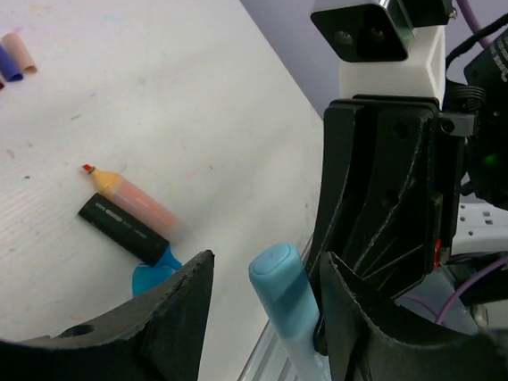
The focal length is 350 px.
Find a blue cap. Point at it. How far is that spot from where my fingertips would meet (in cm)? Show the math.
Where the fingertips would meet: at (272, 256), depth ≈ 14.8 cm
Blue cap: at (278, 277), depth ≈ 13.7 cm
Ahead = object depth - fingertip depth = 13.7 - 14.8 = -1.1 cm
Right of the fingertips ≈ 0.3 cm
Down from the fingertips ≈ 0.6 cm
Straight-line distance = √(ahead² + right² + down²) = √((-1.1)² + 0.3² + 0.6²) = 1.3 cm
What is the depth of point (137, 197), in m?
0.300
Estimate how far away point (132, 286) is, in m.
0.284
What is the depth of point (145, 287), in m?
0.286
